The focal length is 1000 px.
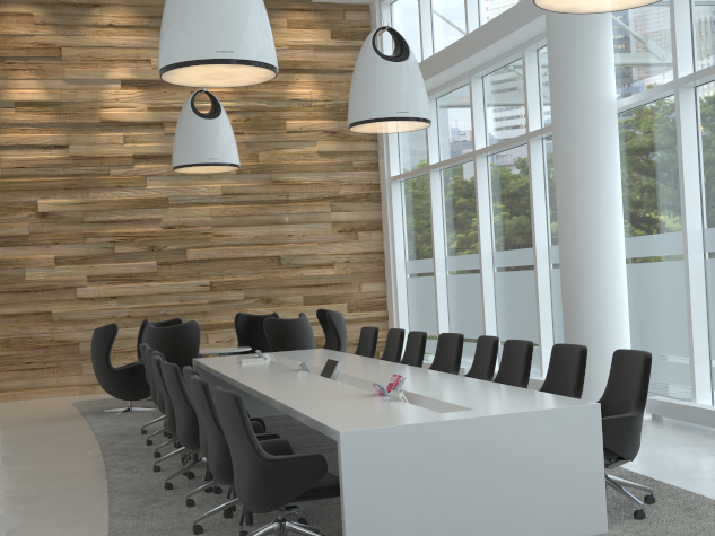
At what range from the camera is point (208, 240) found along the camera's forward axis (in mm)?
16181

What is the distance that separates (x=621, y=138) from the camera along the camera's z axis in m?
10.4

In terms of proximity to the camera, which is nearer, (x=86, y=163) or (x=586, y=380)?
(x=586, y=380)

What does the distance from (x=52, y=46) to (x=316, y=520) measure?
11527mm

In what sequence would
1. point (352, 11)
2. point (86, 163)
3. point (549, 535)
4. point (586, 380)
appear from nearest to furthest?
point (549, 535), point (586, 380), point (86, 163), point (352, 11)

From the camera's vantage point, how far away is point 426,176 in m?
15.7

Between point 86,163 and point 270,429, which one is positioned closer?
point 270,429

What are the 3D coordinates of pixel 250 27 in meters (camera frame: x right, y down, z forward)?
(-0.77, -1.73, 7.29)

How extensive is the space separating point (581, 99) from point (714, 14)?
1.49 metres

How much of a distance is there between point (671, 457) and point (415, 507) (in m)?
3.19

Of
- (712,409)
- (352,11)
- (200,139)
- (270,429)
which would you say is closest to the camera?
(712,409)

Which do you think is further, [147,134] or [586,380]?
[147,134]

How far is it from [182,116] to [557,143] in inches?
213

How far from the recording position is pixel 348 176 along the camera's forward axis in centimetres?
1674

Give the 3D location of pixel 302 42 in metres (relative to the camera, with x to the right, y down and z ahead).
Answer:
(-0.90, -3.71, 16.61)

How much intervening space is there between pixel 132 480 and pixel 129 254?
8229mm

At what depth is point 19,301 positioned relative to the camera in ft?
51.0

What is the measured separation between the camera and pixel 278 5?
16.5 m

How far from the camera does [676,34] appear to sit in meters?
9.11

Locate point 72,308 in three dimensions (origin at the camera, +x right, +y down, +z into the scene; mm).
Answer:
(-4357, 628, 15691)

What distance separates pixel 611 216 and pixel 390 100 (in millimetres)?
2482

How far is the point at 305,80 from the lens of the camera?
1665cm

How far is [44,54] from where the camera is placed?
15678 mm
